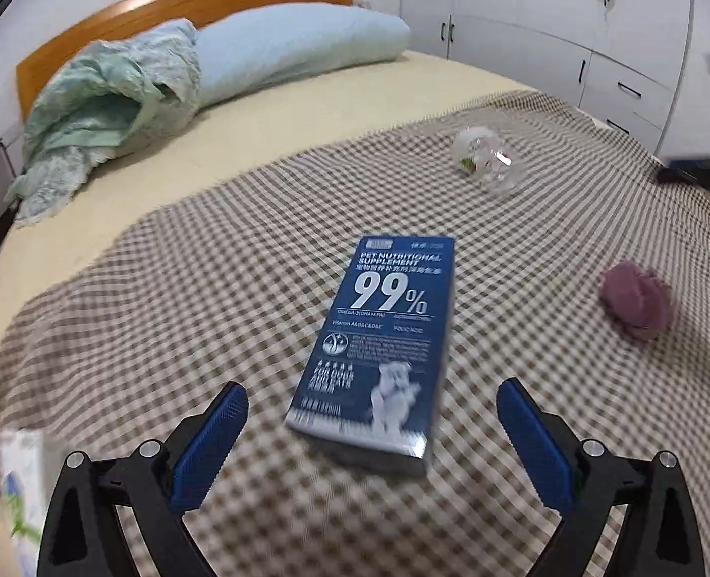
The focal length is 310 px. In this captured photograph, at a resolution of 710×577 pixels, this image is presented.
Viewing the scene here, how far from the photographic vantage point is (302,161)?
0.396 meters

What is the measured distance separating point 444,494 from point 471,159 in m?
0.363

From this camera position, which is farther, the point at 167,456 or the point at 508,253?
the point at 508,253

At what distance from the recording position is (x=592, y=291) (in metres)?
0.233

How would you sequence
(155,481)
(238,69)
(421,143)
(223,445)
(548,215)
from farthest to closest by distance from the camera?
(238,69)
(421,143)
(548,215)
(223,445)
(155,481)

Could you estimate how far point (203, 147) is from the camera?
480 mm

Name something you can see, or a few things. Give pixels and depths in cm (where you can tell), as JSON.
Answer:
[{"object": "green blanket", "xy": [101, 110]}, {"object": "white packet", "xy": [22, 483]}, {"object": "clear plastic jar", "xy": [484, 165]}, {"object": "wooden headboard", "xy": [173, 4]}, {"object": "blue pillow", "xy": [299, 43], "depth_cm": 69.5}, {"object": "crumpled purple wad", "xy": [635, 303], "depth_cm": 19.2}]

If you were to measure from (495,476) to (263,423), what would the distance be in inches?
5.57

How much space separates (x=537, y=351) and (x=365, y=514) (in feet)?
0.531

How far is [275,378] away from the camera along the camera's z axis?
7.50 inches

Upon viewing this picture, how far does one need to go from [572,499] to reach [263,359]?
19.1 centimetres

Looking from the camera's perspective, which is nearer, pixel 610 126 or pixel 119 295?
pixel 119 295

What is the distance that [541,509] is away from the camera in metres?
0.121

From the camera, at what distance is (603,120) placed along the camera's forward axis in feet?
2.941

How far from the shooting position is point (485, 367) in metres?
0.190

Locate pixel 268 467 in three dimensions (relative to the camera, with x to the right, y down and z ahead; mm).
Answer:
(-51, 101, 152)

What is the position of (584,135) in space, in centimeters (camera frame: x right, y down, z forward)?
(53.4, -36.9, 51.8)

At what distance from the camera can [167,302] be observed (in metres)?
0.235
